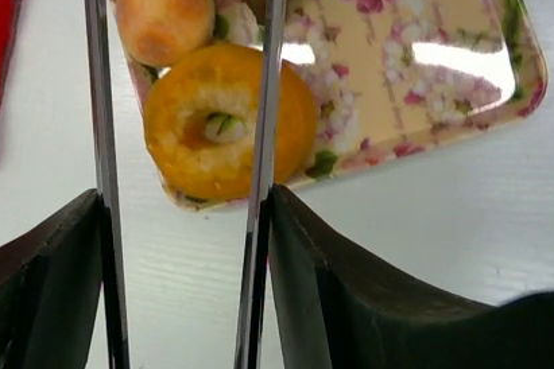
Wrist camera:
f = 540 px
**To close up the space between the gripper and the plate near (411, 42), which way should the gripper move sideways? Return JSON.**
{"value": "right"}

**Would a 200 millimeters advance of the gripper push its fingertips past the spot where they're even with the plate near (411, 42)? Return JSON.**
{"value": true}

